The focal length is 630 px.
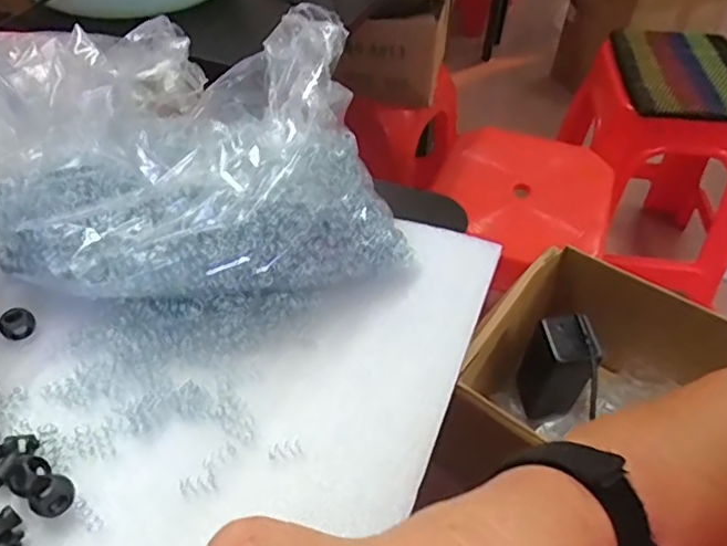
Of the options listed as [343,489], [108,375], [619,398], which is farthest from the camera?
[619,398]

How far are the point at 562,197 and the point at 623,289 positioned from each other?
0.329m

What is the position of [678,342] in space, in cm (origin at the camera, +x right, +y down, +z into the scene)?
(31.8, 7.0, 63.2)

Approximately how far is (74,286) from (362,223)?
0.160 meters

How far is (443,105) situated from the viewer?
46.53 inches

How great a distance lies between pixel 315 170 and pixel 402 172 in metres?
0.798

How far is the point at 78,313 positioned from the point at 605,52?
1.127 meters

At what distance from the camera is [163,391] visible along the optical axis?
0.323m

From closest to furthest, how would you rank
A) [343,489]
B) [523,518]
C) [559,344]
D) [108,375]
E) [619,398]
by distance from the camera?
[523,518] < [343,489] < [108,375] < [559,344] < [619,398]

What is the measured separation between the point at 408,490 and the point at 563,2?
6.871 ft

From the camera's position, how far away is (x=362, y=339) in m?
0.359

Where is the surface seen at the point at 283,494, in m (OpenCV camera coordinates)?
(-0.037, 0.102, 0.289)

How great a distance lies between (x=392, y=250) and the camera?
378mm

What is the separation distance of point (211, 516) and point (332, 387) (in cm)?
8.9

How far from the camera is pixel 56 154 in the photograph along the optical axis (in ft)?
1.162

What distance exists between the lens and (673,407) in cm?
29.5

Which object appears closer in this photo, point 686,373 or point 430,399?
point 430,399

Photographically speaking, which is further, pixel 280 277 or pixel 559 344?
pixel 559 344

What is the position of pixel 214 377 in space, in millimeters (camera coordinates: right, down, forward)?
(-78, 55, 331)

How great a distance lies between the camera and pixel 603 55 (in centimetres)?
120.3

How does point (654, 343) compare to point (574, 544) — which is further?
point (654, 343)

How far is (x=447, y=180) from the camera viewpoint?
0.952 metres

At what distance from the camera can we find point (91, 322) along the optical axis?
35.2 cm
